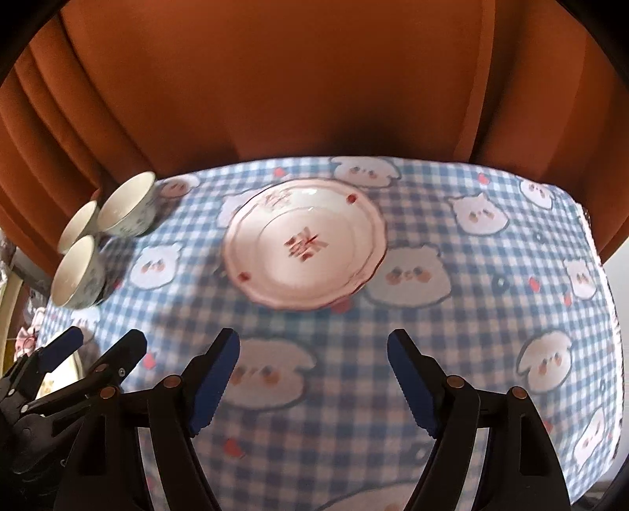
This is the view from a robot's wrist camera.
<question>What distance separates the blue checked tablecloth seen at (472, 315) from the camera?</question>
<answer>About 21.6 centimetres.</answer>
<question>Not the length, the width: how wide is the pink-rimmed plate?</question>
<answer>About 17.3 centimetres.</answer>
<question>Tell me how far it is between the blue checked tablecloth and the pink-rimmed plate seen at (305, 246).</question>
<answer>About 20.3 centimetres.</answer>
